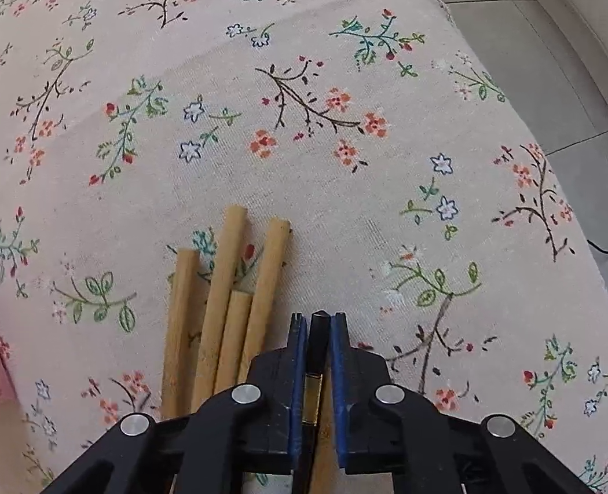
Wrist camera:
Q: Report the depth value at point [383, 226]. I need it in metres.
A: 0.129 m
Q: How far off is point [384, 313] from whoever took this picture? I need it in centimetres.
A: 12.5 cm
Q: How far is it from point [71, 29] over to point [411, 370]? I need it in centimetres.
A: 24.2 cm
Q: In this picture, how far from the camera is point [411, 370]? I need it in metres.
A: 0.122 m
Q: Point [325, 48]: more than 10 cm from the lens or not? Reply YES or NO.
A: YES
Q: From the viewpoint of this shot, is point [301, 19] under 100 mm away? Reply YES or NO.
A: NO
